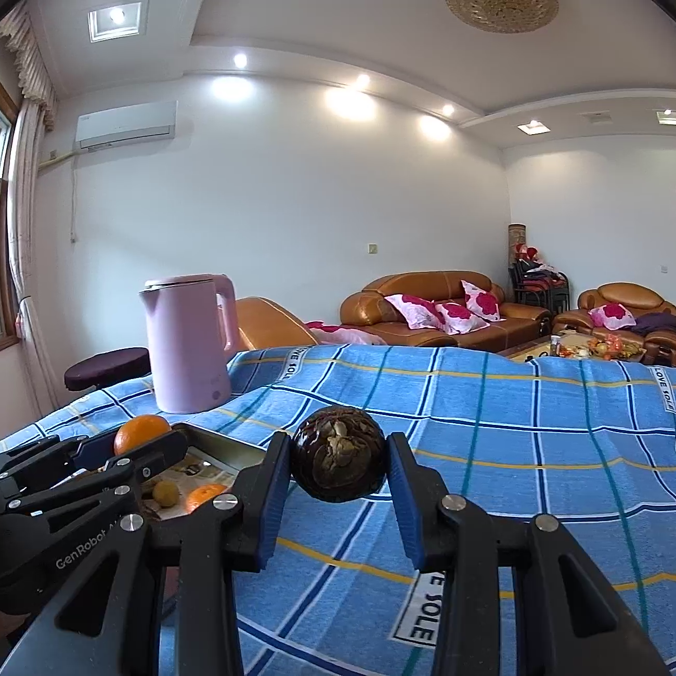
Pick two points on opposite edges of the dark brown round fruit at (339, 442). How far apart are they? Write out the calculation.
Real span ≈ 3.6 cm
Edge pixels: (339, 405), (339, 503)
Span in the image = 503 − 405 = 98 px
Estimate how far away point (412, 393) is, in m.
0.432
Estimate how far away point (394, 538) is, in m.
0.215
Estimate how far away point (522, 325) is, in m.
2.617
